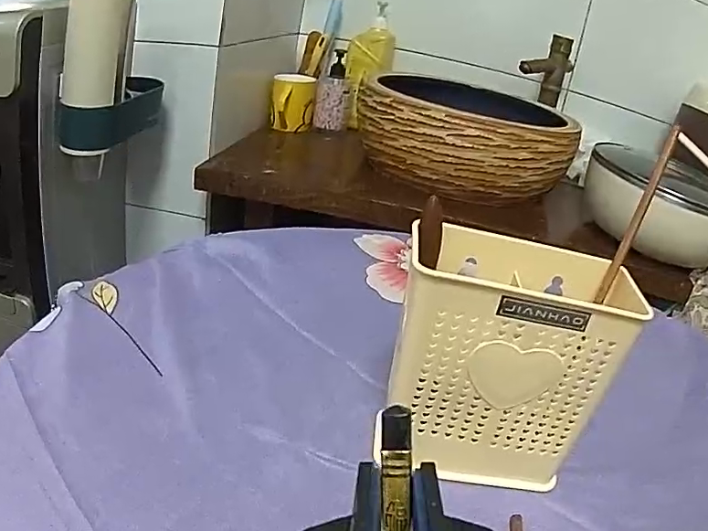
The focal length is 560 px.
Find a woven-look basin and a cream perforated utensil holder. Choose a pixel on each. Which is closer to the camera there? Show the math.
Woven-look basin: at (468, 135), depth ≈ 75.5 cm
Cream perforated utensil holder: at (507, 366), depth ≈ 32.0 cm
Compare the depths: 32.0 < 75.5
Closer to the camera: cream perforated utensil holder
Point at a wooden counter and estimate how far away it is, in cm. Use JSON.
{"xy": [301, 172], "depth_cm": 84.3}
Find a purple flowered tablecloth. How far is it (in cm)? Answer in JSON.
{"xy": [175, 437], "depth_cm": 35.7}
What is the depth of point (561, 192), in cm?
100.6
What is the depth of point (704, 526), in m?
0.36
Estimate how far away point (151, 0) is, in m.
0.72
